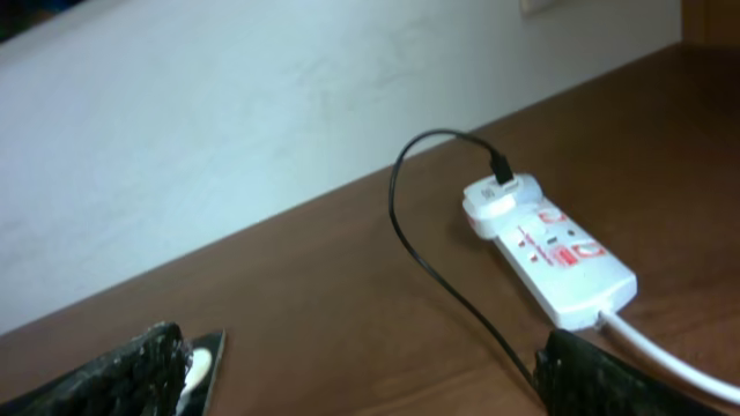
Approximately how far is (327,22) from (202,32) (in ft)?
0.572

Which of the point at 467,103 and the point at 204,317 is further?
the point at 467,103

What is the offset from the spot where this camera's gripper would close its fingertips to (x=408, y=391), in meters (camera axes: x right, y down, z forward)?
(0.033, 0.108, 0.195)

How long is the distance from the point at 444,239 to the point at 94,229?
0.589m

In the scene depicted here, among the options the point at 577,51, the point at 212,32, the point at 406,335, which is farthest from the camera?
the point at 577,51

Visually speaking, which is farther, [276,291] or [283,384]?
[276,291]

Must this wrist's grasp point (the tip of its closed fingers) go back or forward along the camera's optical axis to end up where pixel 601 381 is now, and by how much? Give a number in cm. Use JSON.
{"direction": "back", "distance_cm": 2.3}

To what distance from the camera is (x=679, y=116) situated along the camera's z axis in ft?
1.461

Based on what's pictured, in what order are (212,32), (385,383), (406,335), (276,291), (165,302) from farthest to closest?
(165,302), (212,32), (276,291), (406,335), (385,383)

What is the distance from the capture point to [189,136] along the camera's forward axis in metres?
0.581

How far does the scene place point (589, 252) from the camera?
11.76 inches

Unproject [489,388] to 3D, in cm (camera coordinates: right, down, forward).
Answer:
(8.8, 13.1, 26.7)

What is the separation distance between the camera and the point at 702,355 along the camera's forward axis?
233 mm

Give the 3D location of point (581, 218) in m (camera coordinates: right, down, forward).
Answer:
(0.212, 0.012, 0.369)

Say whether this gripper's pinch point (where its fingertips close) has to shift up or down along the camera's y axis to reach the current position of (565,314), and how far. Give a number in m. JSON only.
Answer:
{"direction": "down", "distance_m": 0.043}

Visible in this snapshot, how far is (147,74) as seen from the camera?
0.533 meters

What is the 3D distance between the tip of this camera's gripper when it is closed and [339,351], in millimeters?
276

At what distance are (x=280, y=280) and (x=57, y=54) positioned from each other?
17.14 inches

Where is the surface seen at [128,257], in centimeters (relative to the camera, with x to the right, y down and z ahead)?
(-42.4, 9.0, 66.5)

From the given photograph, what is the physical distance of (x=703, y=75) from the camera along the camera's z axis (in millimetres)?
497

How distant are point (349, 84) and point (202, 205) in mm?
318

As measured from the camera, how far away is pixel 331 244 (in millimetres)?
510

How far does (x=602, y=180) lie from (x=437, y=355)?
0.873 feet

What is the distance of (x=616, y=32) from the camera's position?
1.947ft

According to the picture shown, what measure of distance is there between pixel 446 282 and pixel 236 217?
16.73 inches

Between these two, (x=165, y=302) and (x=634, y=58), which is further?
(x=634, y=58)

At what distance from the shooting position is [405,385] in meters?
0.296
